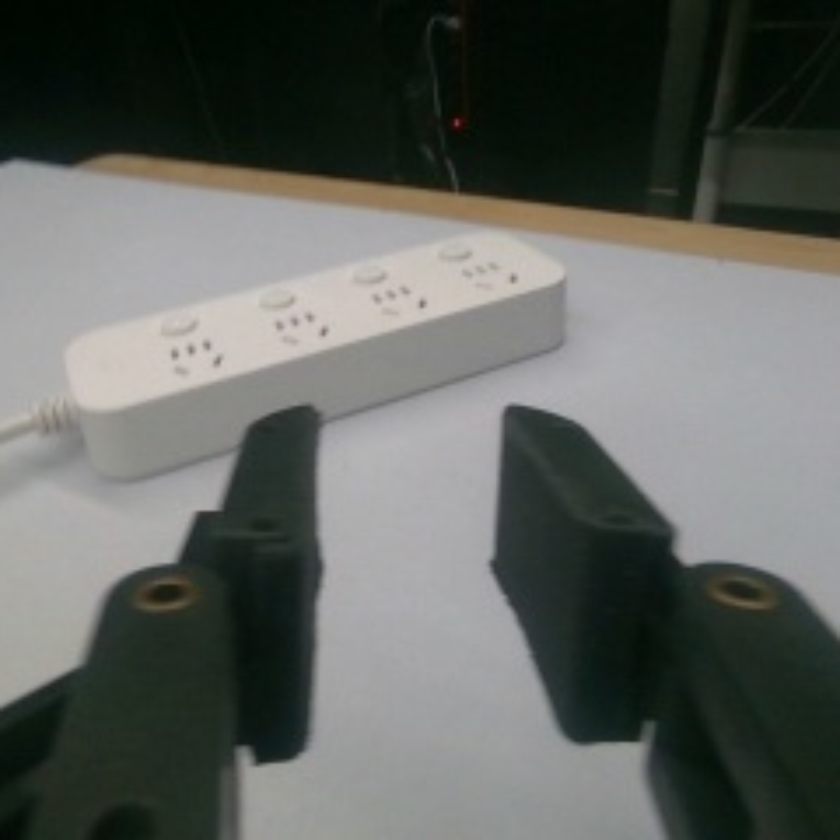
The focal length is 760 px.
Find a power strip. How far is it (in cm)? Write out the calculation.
Position in the image: (341, 341)
Edges: (77, 414), (561, 286)
Apparent size = sqrt((561 - 77)**2 + (414 - 286)**2) = 501 px
Actual size ~ 19.4 cm
Depth = focal length * actual size / apparent size = 760 * 19.4 / 501 = 29.4 cm
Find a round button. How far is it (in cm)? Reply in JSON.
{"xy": [176, 323], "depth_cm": 30.6}
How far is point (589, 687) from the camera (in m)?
0.077
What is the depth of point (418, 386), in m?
0.306
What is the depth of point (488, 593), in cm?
21.5
